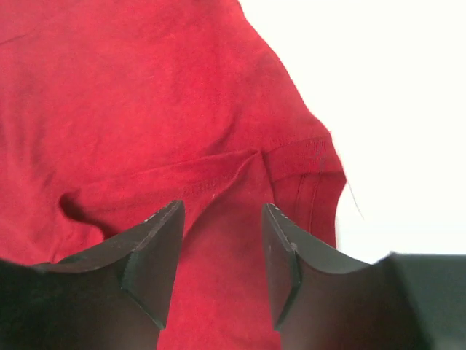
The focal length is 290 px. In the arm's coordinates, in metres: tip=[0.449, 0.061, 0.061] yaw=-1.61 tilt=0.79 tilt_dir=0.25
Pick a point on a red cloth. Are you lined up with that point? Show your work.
Red cloth: at (140, 105)
Spot straight below the gripper: (241, 195)
Offset right in the picture ≈ -0.073 m
Offset up in the picture ≈ 0.060 m
Picture right, in the arm's axes = (cos(yaw), sin(yaw)) = (cos(-1.61), sin(-1.61)) = (-0.039, -0.999)
Picture up, in the arm's axes = (-sin(yaw), cos(yaw)) = (0.999, -0.039)
Move = offset right × picture right + offset up × picture up = -0.073 × (-0.039, -0.999) + 0.060 × (0.999, -0.039) = (0.063, 0.071) m
Target = tip + move = (0.449, 0.061) + (0.063, 0.071) = (0.512, 0.132) m
Distance to move = √(0.063² + 0.071²) = 0.095 m
Lined up (within 0.02 m)? 0.095 ≥ 0.02, so no
